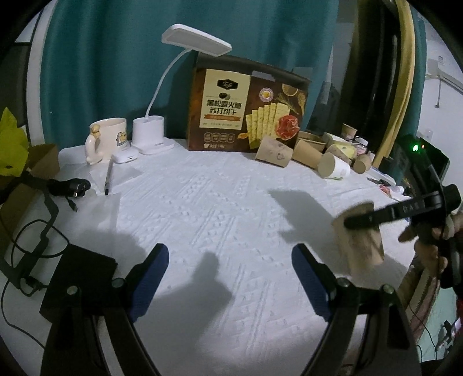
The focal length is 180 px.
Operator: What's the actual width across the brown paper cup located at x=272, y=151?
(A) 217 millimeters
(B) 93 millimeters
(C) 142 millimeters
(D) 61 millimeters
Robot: D
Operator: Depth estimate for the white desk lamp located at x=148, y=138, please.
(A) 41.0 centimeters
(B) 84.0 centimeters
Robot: A
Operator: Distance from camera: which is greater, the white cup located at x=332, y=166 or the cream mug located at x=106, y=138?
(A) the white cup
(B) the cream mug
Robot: A
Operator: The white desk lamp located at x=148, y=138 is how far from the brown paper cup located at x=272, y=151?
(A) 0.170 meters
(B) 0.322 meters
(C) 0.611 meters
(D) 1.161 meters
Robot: B
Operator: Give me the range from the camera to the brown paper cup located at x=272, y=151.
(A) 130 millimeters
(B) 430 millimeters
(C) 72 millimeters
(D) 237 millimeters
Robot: B
